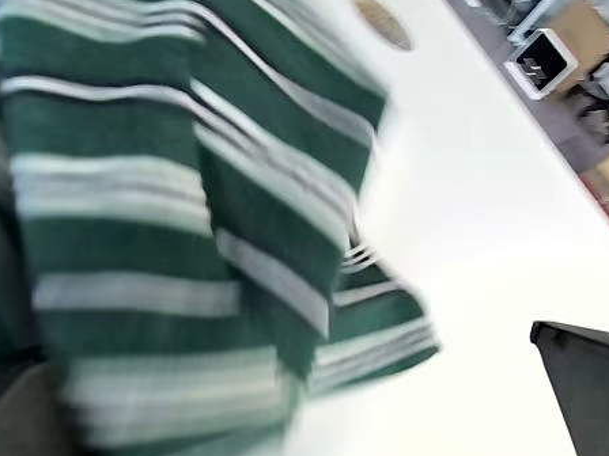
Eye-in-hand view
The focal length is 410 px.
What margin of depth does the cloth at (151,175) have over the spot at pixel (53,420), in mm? ~45 mm
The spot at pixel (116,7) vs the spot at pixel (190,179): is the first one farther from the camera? Yes
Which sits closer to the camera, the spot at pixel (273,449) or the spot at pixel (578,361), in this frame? The spot at pixel (578,361)
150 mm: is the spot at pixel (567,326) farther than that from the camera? No
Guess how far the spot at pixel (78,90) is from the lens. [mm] ~121 mm
